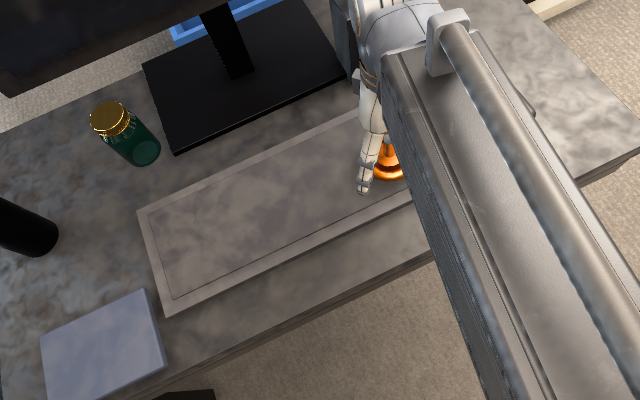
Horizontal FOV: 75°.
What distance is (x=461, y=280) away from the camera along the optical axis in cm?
21.4

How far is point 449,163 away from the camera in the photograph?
230 millimetres

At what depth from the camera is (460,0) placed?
82.4 cm

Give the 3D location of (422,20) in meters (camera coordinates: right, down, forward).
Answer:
(0.073, -0.128, 0.297)

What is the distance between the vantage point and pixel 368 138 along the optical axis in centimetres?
50.3

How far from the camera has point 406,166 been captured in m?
0.29

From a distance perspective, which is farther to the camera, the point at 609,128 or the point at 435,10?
the point at 609,128

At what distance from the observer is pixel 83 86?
188.3cm

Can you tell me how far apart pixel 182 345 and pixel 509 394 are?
55.6cm

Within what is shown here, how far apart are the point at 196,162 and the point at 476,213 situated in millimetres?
631

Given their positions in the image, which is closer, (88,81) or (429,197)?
(429,197)

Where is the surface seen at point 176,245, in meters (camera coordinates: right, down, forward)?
(-0.233, 0.074, 0.673)

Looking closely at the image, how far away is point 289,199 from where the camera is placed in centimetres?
67.8

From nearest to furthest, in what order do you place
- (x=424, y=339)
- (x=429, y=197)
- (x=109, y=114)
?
(x=429, y=197) → (x=109, y=114) → (x=424, y=339)

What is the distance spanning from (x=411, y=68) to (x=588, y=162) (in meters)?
0.53

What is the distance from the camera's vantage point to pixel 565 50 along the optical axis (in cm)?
74.6

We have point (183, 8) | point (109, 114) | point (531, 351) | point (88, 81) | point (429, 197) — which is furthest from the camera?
point (88, 81)

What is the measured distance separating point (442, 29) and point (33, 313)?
761 millimetres

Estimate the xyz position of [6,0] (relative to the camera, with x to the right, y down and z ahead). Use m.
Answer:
(-0.383, -0.244, 0.507)

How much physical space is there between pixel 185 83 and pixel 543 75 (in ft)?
2.18

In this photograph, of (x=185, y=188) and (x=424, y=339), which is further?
(x=424, y=339)

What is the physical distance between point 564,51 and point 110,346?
0.91 m

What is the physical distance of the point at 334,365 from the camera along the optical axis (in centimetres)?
128.4
